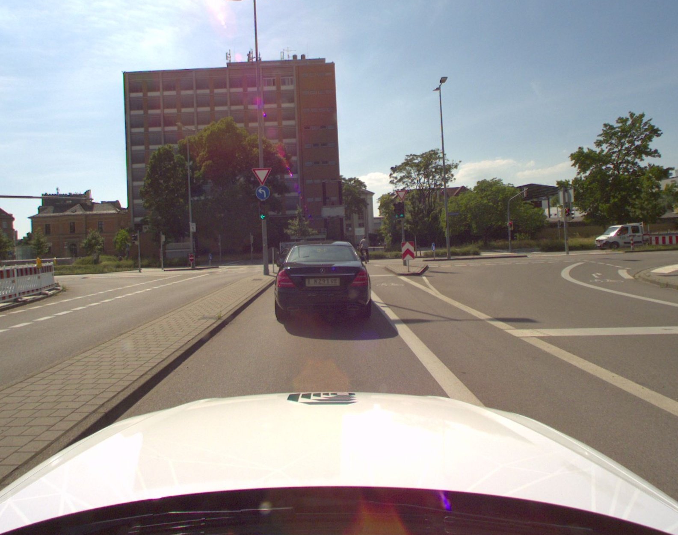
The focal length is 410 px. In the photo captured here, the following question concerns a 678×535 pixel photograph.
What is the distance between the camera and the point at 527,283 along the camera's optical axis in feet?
44.0

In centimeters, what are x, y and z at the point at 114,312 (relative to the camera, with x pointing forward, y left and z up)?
(960, 531, -104)

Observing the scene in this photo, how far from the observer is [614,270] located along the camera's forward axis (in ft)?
54.0

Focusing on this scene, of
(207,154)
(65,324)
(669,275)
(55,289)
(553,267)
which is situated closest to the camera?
(65,324)

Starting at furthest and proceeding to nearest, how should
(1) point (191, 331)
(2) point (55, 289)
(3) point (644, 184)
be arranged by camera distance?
(3) point (644, 184), (2) point (55, 289), (1) point (191, 331)

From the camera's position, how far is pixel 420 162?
240 ft

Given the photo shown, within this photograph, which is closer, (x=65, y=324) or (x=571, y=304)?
(x=65, y=324)

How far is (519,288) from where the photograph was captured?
12.5 metres

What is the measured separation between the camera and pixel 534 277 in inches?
602

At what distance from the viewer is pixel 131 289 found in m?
15.7

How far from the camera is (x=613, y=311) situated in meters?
8.59

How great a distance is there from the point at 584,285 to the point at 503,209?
3518cm

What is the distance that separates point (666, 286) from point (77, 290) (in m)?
20.6

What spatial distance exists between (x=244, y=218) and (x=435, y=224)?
2944 centimetres

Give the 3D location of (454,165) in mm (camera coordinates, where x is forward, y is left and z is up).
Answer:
(72447, -19964, 17746)

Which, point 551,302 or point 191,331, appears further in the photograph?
point 551,302

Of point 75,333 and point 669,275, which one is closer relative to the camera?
point 75,333

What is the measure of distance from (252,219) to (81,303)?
1769 inches

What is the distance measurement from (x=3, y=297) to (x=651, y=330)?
1548 centimetres

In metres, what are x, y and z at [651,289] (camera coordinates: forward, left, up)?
(11.57, -8.21, -0.54)

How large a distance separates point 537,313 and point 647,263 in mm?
12863

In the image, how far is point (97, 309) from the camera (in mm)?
10386

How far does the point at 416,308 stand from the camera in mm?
9236
